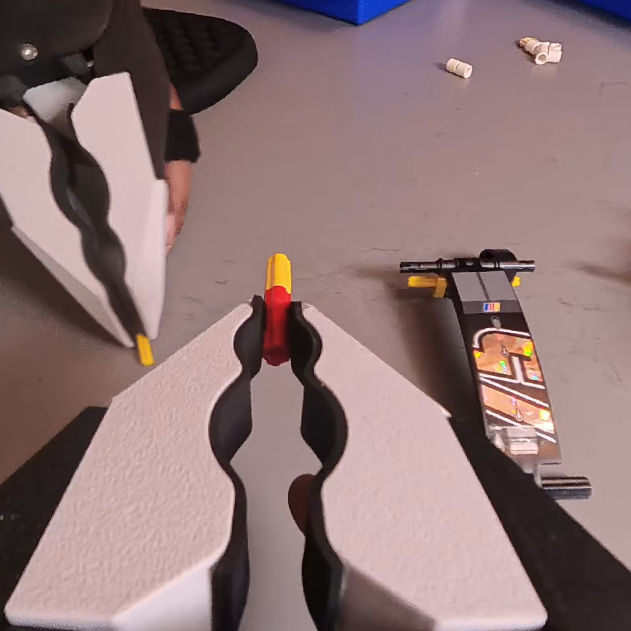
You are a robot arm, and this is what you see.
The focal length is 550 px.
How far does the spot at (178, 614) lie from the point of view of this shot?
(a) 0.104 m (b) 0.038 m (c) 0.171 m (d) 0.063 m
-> d
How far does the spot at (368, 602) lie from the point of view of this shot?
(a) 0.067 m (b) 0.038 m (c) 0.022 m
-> a
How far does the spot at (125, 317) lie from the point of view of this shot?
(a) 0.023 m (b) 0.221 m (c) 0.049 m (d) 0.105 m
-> b
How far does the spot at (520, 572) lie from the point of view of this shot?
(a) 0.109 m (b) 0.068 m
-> b
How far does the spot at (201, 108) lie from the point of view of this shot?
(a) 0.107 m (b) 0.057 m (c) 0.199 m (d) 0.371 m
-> d
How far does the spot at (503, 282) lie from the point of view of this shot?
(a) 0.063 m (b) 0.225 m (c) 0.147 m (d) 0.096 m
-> b
